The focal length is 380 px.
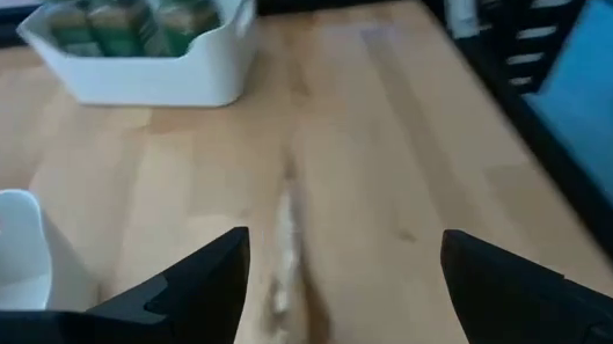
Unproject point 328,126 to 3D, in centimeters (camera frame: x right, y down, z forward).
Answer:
(2.0, -4.1, 34.6)

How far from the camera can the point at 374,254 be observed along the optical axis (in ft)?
0.847

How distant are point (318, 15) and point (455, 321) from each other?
397 mm

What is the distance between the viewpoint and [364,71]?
1.312 ft

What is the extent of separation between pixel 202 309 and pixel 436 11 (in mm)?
497

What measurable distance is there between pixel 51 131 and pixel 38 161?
4.1 cm

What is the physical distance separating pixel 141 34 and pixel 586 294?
14.94 inches

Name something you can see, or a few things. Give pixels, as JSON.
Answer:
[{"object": "packet", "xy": [293, 287]}]

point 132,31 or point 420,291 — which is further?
point 132,31

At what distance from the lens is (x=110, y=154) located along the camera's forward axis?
33.5 cm

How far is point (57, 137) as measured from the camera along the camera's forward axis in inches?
13.93

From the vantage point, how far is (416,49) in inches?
16.70

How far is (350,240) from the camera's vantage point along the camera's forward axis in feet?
0.875

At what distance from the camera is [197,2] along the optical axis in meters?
0.317

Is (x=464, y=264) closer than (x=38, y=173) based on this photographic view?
Yes

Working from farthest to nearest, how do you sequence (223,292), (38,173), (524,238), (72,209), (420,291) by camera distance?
(38,173) > (72,209) > (524,238) > (420,291) > (223,292)

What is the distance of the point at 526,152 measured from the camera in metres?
0.314

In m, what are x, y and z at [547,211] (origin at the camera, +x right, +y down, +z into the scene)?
(0.177, 0.029, 0.275)
